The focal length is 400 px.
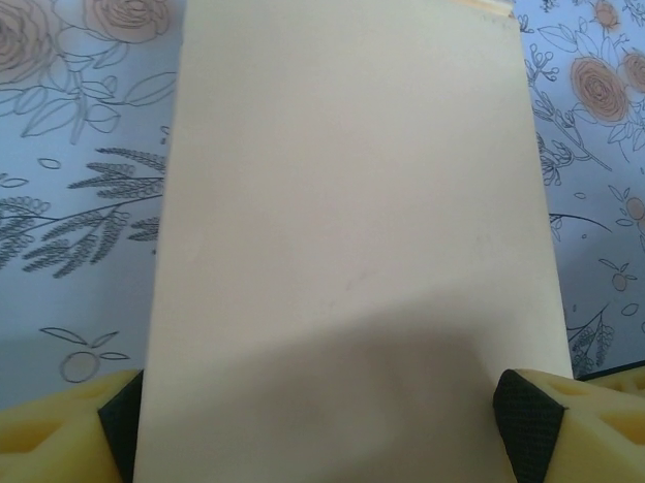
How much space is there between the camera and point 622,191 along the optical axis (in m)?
0.192

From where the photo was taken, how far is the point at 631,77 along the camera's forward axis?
21.9cm

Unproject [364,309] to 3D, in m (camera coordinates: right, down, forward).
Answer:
(0.009, 0.015, 0.091)

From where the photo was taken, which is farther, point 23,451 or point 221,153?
point 221,153

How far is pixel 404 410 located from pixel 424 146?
66 millimetres

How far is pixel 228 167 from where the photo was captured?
9.0cm

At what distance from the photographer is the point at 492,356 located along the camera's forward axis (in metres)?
0.098

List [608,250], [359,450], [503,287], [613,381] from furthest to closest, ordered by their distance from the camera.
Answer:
[608,250] > [613,381] > [503,287] > [359,450]

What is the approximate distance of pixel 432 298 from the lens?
9.7 cm

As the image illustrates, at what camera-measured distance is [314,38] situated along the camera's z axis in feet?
0.350

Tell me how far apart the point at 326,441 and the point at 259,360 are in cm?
2.1

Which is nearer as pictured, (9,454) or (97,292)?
(9,454)

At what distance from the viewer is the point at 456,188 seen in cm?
10.7

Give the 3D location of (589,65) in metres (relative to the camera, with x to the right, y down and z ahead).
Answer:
(0.141, -0.093, 0.210)

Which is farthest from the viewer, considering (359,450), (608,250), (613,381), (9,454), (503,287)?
(608,250)

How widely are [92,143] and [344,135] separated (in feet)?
0.253

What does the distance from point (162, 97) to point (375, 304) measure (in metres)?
0.097

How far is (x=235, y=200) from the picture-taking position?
3.47 inches

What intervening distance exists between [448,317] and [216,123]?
0.234 ft

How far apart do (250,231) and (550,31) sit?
208 mm

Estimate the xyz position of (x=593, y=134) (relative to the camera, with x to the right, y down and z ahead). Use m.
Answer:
(0.134, -0.053, 0.196)

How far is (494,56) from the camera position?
0.406 feet
